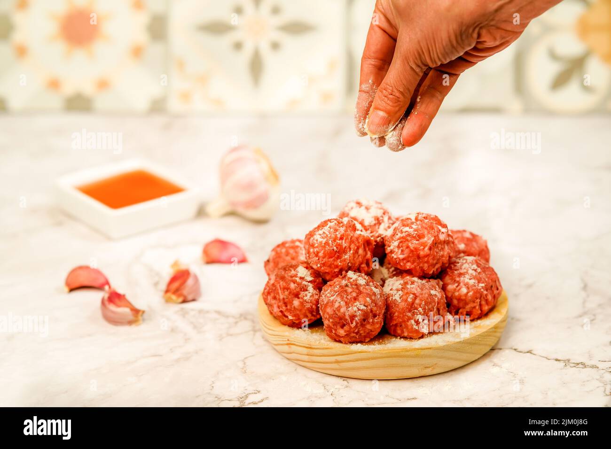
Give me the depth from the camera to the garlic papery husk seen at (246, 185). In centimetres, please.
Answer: Close to 81.1 centimetres.
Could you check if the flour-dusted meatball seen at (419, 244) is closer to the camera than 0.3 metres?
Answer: no
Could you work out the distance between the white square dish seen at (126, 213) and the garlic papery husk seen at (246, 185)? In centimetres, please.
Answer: Just about 8.5 centimetres.
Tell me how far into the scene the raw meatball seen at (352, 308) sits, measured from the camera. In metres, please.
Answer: Roughly 0.617 metres from the viewpoint.
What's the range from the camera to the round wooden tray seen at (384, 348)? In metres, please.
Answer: The depth is 0.625 metres.
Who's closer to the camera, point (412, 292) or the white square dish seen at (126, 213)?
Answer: That's point (412, 292).
